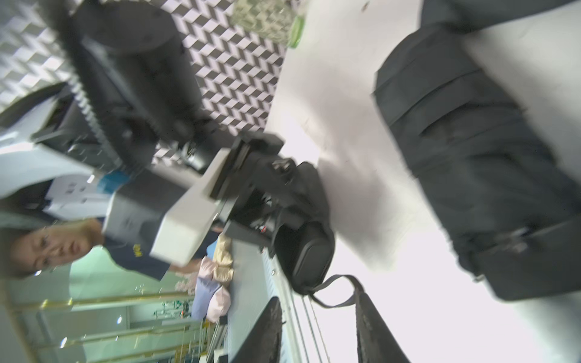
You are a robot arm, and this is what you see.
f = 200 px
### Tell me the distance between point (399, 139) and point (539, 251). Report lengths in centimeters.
approx 8 centimeters

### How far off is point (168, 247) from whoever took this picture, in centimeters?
Maybe 12 centimeters.

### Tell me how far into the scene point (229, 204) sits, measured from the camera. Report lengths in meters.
I'd estimate 0.18 meters.

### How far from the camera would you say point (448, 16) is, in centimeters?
14 centimeters from the camera.

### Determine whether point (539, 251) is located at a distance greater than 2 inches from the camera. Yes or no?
yes

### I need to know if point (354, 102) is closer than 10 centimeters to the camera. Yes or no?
no

